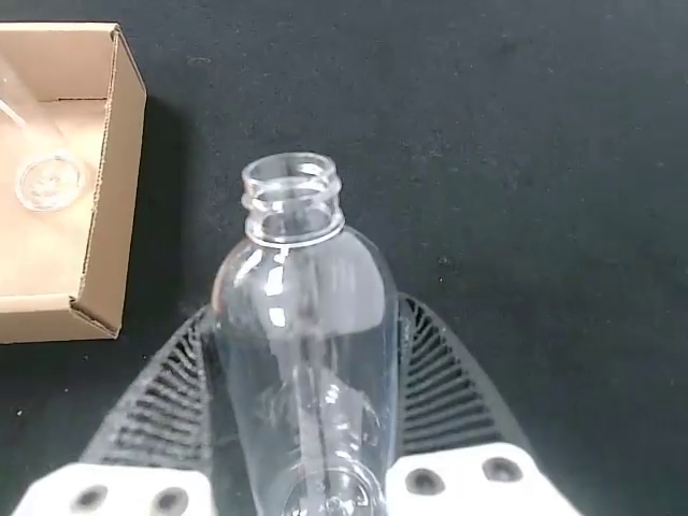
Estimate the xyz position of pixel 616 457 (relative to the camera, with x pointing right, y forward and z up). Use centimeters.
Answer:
(12.2, 21.3, -8.9)

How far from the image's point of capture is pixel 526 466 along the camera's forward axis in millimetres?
77

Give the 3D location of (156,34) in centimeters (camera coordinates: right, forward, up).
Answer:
(-11.9, 32.1, 14.3)

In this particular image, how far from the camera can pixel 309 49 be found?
0.312m

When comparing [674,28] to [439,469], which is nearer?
[439,469]

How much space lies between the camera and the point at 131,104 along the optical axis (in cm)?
26.4

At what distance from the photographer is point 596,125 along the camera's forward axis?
0.932ft

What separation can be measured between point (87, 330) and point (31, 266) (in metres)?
0.063

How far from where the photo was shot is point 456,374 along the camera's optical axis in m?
0.098

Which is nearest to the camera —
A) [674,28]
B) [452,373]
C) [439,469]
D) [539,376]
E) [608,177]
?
[439,469]

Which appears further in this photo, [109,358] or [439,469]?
[109,358]

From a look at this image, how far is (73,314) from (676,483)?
0.864ft

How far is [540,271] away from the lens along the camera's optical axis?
24.8 cm

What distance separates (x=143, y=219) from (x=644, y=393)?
0.262 meters

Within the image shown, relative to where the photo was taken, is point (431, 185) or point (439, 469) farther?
point (431, 185)

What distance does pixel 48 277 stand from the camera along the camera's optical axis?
0.251 meters

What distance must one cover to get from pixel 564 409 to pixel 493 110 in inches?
6.67

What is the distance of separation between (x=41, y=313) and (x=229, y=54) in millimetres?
197

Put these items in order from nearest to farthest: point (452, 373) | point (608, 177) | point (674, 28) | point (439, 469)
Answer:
point (439, 469) < point (452, 373) < point (608, 177) < point (674, 28)

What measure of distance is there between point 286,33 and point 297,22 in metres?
0.012

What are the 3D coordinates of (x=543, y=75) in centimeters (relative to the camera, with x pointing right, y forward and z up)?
(12.5, 29.9, 10.8)

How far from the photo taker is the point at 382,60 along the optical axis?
307 mm

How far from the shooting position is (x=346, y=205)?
265 millimetres
